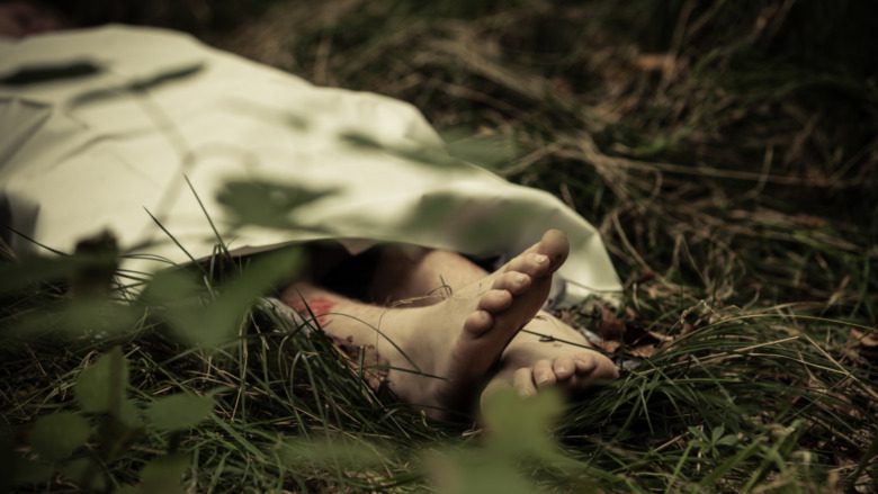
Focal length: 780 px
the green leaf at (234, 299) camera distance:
36.9 centimetres.
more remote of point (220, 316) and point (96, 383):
Point (96, 383).
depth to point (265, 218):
39.6 centimetres.
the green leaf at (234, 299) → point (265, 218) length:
4.9 centimetres.
